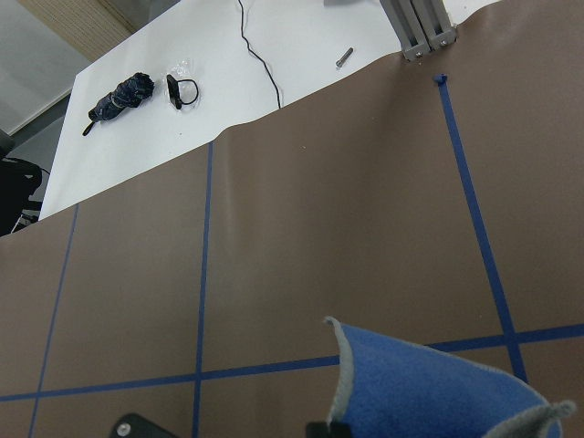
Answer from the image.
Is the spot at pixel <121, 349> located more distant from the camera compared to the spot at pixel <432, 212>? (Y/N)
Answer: Y
